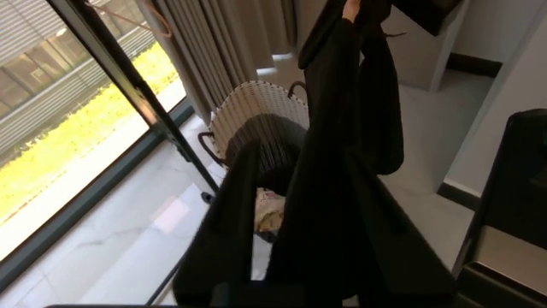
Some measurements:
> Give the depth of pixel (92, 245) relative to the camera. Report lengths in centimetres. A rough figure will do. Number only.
98
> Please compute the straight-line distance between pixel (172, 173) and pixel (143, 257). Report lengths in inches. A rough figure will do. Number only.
13
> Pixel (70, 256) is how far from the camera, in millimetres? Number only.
967
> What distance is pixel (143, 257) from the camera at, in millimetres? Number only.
932
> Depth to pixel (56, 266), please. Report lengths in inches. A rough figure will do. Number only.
37
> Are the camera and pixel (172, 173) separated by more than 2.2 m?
No.
